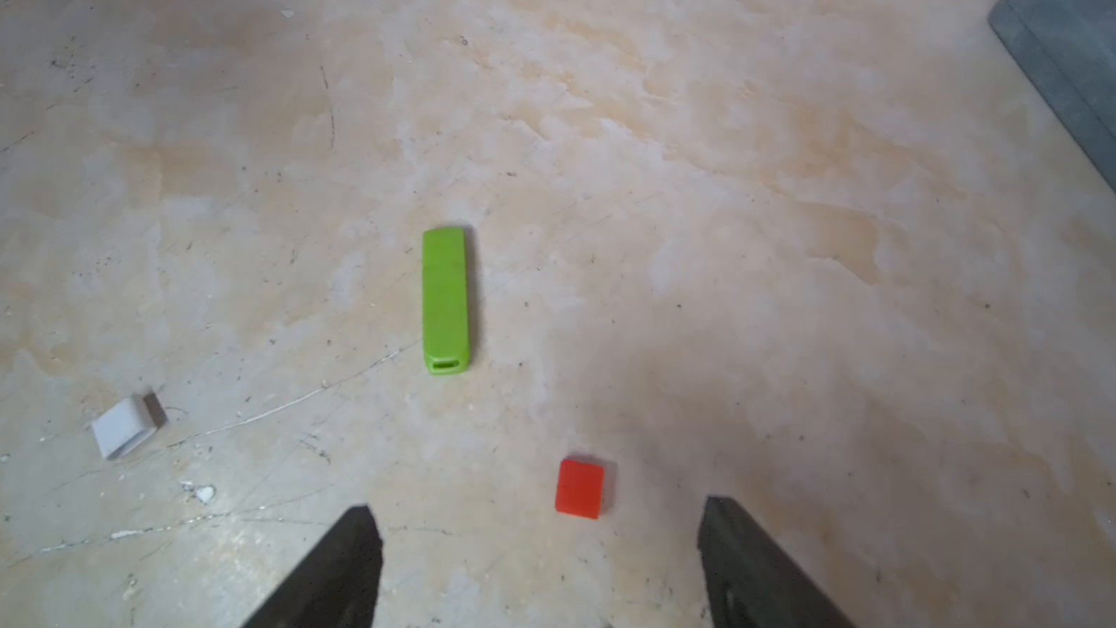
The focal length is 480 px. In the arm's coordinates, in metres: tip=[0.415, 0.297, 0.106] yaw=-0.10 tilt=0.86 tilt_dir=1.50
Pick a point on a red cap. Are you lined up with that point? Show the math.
Red cap: pixel (581, 488)
Going straight down, the gripper lands at: (544, 515)
Gap right in the image ≈ 0.013 m
Gap up in the image ≈ 0.008 m
Image right, in the arm's axes = (cos(yaw), sin(yaw)) = (cos(-0.10), sin(-0.10)) = (0.995, -0.100)
Image up, in the arm's axes = (-sin(yaw), cos(yaw)) = (0.100, 0.995)
Move = gap right · image right + gap up · image up = 0.013 · (0.995, -0.100) + 0.008 · (0.100, 0.995) = (0.014, 0.007) m
Target = tip + move = (0.415, 0.297) + (0.014, 0.007) = (0.429, 0.304) m
Length of the move = √(0.014² + 0.007²) = 0.016 m
Lined up (within 0.02 m)? 0.016 < 0.02, so yes
